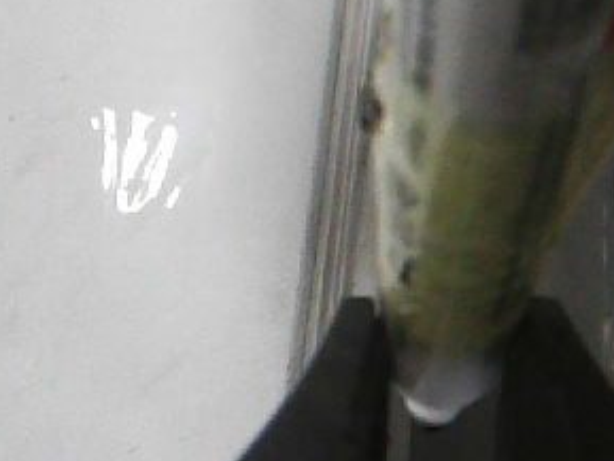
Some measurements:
the point at <606, 79> range from camera: 0.08 m
depth reading for the point at <117, 296>: 0.21 m
the point at <355, 181> distance from viewpoint: 0.23 m
the point at <124, 415> depth estimate: 0.20 m
depth at the point at <207, 126>: 0.22 m
farther object (the point at <39, 13> | the point at <517, 130>): The point at <39, 13>
